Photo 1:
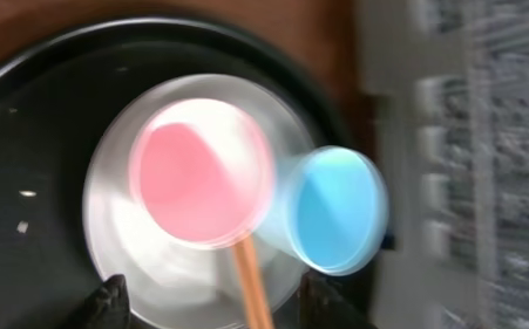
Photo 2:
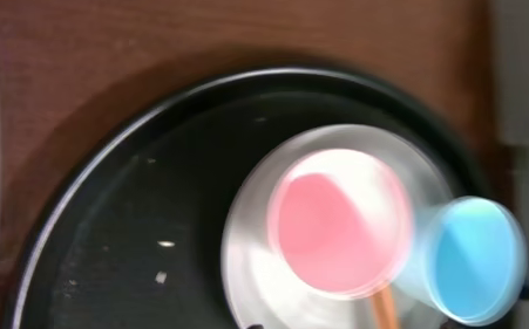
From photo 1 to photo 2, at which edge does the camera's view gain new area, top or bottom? top
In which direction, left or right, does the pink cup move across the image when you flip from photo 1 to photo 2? right
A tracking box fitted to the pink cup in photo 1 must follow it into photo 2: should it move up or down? down
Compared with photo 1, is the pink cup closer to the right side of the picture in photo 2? yes
